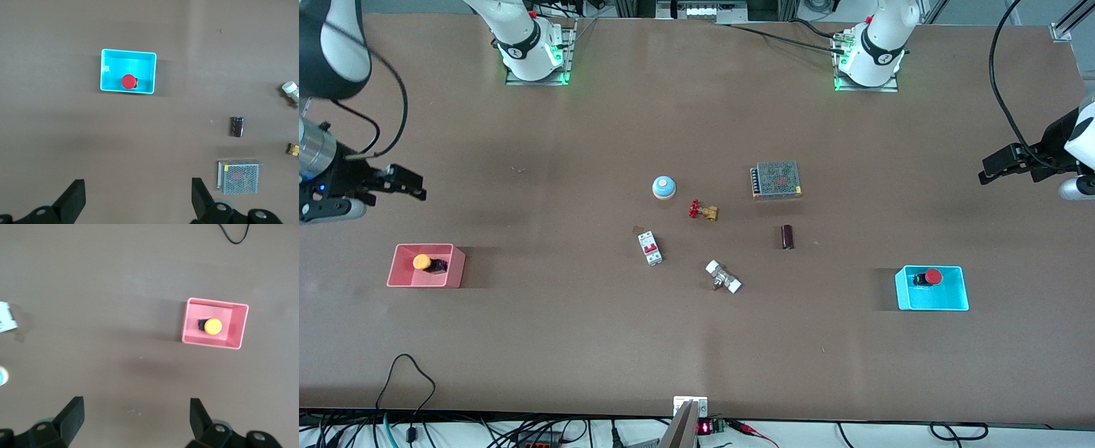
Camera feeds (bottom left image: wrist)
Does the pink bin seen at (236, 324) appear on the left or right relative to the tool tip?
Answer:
right
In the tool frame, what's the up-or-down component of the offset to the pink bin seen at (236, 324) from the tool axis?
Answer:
up 5.6 centimetres
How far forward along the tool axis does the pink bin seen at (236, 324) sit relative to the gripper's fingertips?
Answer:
30.7 centimetres
